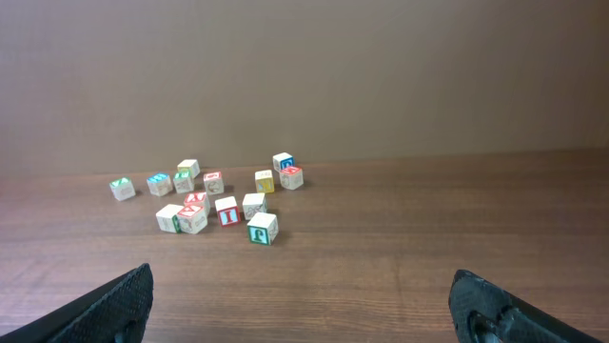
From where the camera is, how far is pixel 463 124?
58.3 cm

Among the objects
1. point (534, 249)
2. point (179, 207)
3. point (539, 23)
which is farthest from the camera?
point (539, 23)

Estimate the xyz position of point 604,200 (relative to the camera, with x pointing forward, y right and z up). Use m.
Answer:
(0.428, 0.423, -0.042)

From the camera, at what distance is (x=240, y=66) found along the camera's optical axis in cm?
57.1

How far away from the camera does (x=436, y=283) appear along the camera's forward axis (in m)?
0.325

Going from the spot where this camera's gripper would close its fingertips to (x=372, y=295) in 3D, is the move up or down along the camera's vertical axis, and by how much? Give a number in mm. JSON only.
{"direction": "down", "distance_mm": 94}

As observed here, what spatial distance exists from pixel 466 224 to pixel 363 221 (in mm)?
135

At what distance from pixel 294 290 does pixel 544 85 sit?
560mm

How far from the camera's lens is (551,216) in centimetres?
40.6

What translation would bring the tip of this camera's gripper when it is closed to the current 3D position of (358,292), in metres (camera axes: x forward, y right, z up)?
(0.229, 0.060, -0.093)

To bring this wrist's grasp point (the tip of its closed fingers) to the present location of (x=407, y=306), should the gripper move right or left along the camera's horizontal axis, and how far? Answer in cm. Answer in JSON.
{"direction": "right", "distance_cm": 10.5}

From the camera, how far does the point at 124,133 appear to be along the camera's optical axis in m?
0.649

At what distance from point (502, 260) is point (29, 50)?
85.4 centimetres

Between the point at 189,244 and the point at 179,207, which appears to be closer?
the point at 189,244

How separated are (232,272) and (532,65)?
1.946 feet

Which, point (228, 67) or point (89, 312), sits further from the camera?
point (228, 67)

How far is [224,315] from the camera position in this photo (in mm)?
313

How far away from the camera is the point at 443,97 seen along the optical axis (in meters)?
0.566

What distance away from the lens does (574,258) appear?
338mm

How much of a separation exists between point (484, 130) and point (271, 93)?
412 mm

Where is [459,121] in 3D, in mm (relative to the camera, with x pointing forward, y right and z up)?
(582, 299, 93)

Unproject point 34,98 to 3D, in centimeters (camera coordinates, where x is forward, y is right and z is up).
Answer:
(63.0, -55.0, 14.8)

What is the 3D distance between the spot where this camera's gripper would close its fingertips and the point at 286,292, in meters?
0.258

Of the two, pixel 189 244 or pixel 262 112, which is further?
pixel 262 112

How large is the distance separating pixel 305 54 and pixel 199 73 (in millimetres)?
205

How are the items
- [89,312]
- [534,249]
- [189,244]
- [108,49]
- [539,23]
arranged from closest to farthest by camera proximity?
1. [89,312]
2. [534,249]
3. [189,244]
4. [539,23]
5. [108,49]

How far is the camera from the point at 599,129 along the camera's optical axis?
22.24 inches
